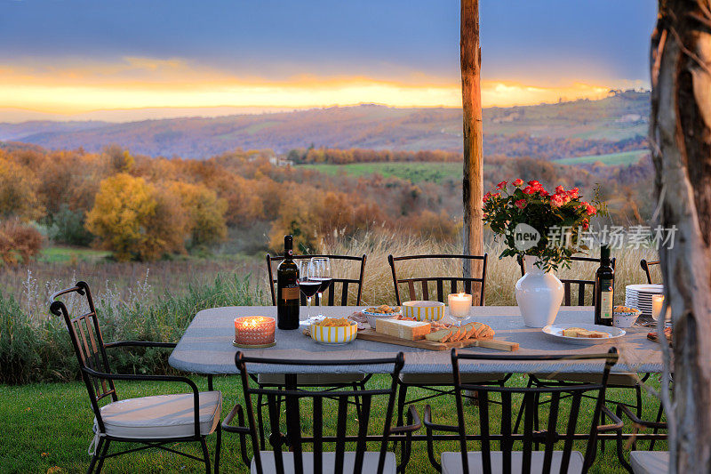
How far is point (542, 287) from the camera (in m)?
2.50
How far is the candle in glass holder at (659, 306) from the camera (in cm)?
249.2
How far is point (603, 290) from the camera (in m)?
2.51
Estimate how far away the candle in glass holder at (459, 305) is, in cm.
246.7
